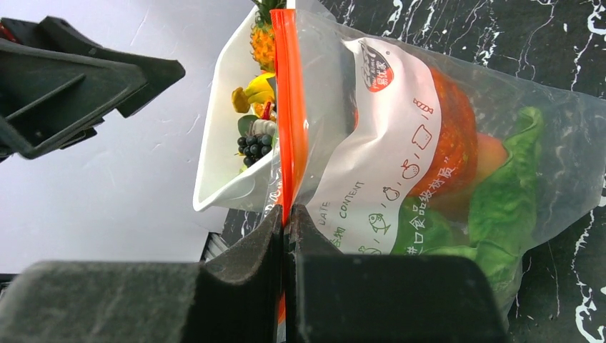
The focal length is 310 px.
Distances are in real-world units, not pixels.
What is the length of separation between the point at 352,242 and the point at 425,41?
0.39 m

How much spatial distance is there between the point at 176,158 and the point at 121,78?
60.6cm

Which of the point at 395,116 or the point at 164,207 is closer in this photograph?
the point at 395,116

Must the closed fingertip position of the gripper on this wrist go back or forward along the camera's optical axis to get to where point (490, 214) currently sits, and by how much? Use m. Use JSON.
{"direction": "forward", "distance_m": 0.036}

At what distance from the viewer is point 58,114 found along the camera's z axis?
191mm

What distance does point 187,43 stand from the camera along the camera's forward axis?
2.416ft

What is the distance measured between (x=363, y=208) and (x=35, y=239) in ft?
2.53

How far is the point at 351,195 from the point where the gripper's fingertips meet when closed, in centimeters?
3.2

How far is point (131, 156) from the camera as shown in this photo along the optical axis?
712 mm

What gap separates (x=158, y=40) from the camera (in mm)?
703

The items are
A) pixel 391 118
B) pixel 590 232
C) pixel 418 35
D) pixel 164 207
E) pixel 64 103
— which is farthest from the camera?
pixel 164 207

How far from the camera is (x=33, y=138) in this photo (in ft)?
0.61

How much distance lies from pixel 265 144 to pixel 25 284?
50.1 cm

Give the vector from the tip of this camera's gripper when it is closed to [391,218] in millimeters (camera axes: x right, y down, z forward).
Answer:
(54, 5, 10)

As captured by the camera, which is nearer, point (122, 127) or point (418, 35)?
point (418, 35)

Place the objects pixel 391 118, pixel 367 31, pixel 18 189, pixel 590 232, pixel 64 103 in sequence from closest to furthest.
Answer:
pixel 391 118 < pixel 64 103 < pixel 590 232 < pixel 367 31 < pixel 18 189

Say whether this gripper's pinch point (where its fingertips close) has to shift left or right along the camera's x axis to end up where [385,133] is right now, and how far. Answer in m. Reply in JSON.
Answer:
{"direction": "right", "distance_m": 0.046}

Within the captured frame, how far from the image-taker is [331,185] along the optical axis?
145 millimetres

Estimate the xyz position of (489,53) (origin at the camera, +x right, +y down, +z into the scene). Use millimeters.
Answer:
(217, -141, 358)

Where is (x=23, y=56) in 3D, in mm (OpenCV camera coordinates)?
(-165, -69, 180)

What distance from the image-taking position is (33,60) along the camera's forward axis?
0.596 ft

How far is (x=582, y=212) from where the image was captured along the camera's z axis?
242mm

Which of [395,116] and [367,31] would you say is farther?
[367,31]

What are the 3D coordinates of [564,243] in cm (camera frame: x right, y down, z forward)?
(21.7, 5.7, 25.5)

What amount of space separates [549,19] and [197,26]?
693 mm

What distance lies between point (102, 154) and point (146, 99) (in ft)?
1.62

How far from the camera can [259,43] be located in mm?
616
